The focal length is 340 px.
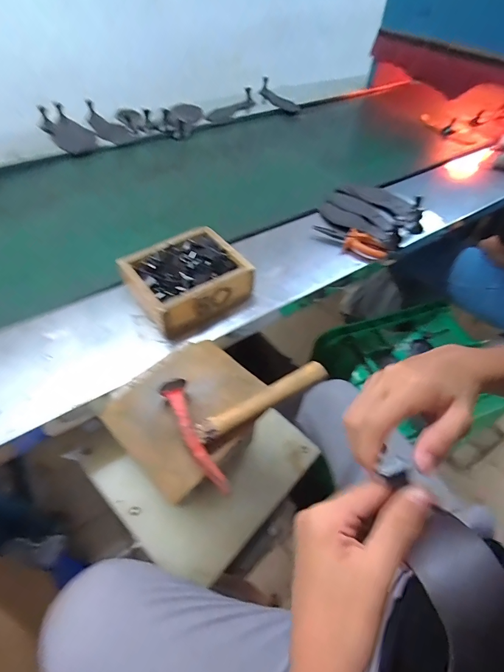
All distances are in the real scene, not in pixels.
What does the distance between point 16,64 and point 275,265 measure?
1.78 m

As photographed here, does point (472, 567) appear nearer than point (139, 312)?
Yes

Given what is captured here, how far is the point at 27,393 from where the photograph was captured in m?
0.48

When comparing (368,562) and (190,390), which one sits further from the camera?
(190,390)

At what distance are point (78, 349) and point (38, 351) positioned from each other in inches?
2.30

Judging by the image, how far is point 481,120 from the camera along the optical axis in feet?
3.89

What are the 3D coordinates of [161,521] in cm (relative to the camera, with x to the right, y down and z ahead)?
(-13.0, 26.7, 49.6)

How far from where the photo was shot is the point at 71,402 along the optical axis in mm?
478

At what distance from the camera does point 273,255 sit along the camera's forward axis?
2.245 ft

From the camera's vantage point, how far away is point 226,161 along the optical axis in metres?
0.97

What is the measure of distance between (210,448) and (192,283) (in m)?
0.27

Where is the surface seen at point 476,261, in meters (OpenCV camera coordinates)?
(0.536, -0.178, 0.821)

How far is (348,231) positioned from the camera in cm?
72.3

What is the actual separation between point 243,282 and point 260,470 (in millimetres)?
303

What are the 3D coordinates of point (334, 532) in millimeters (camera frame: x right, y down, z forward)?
(53, 126, 222)

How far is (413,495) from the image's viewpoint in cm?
22.7

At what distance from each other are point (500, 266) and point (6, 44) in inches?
83.57

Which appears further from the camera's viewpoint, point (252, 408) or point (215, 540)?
point (215, 540)

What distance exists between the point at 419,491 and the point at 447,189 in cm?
98.9

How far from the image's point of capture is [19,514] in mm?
877

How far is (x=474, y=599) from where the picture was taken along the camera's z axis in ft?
0.59

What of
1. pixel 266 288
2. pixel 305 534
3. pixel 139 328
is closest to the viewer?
pixel 305 534

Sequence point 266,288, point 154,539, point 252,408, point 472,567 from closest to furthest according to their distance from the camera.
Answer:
1. point 472,567
2. point 252,408
3. point 154,539
4. point 266,288
